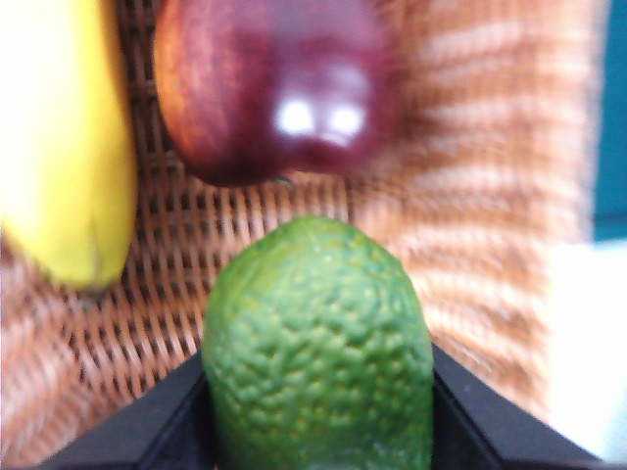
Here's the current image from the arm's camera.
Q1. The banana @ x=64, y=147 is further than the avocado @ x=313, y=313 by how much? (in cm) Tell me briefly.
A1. 3.7cm behind.

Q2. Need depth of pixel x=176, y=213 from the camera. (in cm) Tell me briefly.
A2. Close to 15.9cm.

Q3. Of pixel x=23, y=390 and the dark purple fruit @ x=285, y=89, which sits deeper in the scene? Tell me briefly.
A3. The farther one is pixel x=23, y=390.

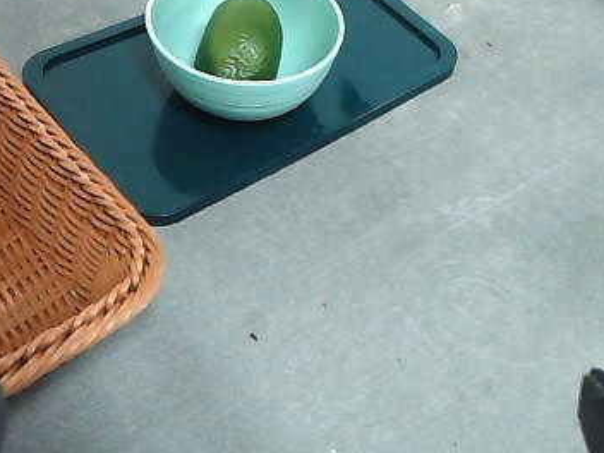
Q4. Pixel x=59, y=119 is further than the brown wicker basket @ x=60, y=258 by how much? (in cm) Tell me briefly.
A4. 7.2cm behind.

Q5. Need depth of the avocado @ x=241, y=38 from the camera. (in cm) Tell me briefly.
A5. Close to 47.2cm.

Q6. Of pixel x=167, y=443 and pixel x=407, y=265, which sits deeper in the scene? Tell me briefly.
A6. The farther one is pixel x=407, y=265.

